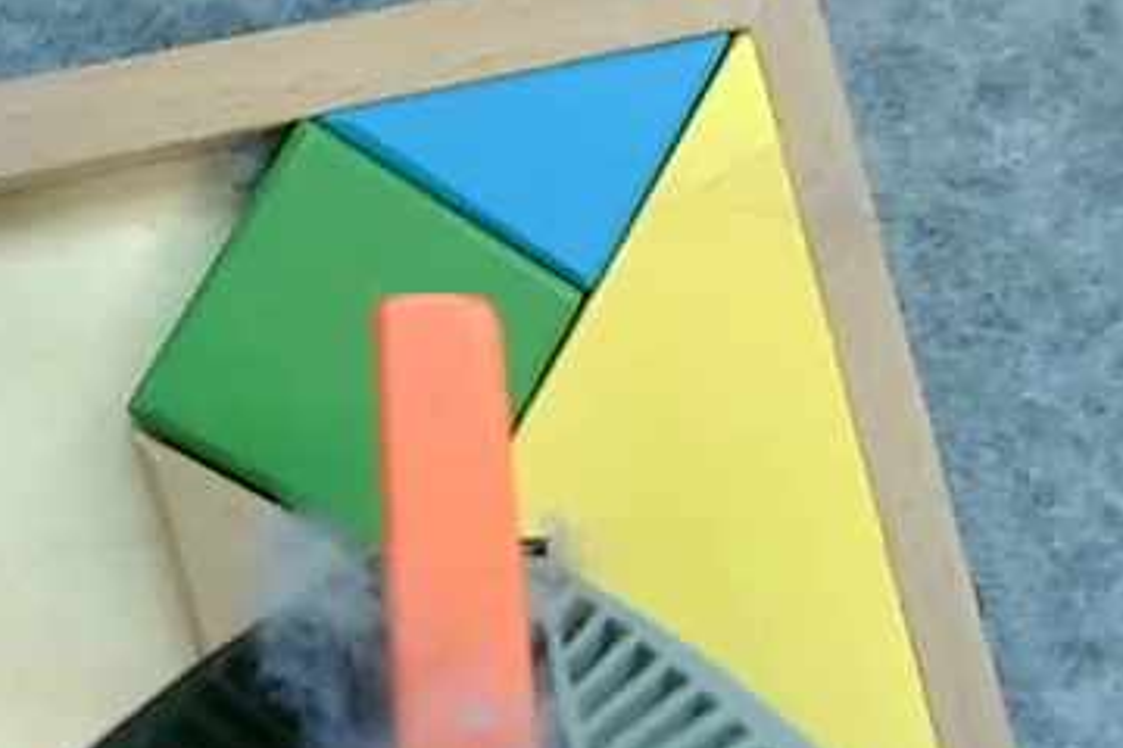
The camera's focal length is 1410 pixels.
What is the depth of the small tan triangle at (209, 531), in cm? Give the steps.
Real size ≈ 1.2 cm
Edge pixels: (171, 542), (279, 511)
Size in the image = √((279 − 171)² + (542 − 511)²) = 112 px
Depth = focal length × real size ÷ size in the image = 1410 × 1.2 ÷ 112 = 15.1 cm
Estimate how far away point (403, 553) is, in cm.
10.5
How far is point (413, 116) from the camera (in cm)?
14.7
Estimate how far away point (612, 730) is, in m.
0.103
